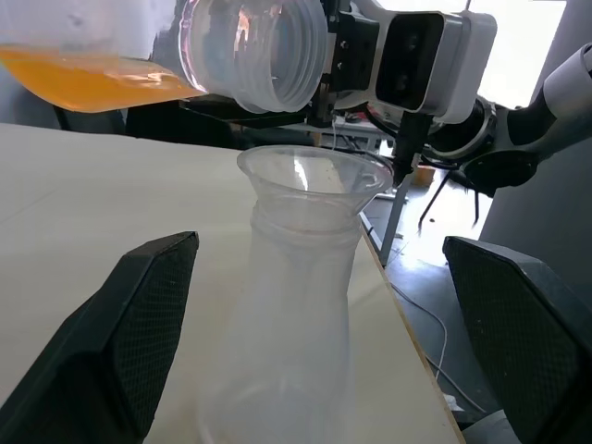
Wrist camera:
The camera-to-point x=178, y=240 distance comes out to 4 inches.
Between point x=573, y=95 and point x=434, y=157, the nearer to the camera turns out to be point x=573, y=95.
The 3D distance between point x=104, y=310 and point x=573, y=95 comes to 11 inches.
